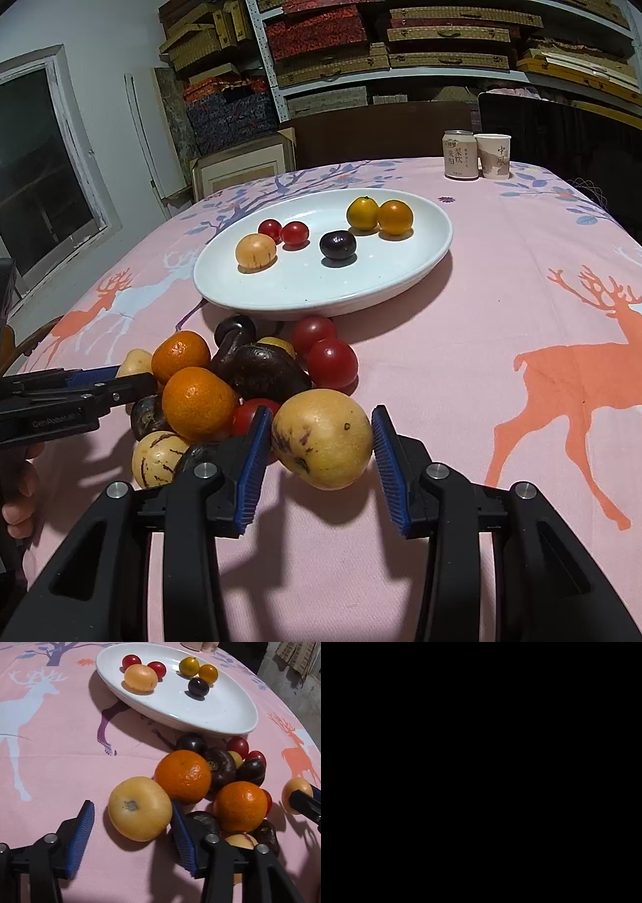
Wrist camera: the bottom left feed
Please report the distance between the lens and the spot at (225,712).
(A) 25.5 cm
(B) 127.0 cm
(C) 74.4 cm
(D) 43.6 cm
(A)
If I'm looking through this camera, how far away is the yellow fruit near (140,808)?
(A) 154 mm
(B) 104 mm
(B)
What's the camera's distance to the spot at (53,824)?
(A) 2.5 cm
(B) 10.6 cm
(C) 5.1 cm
(B)
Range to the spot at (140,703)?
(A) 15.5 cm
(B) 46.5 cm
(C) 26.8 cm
(A)
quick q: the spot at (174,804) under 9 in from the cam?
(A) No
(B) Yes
(B)
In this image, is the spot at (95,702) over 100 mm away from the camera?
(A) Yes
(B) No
(A)
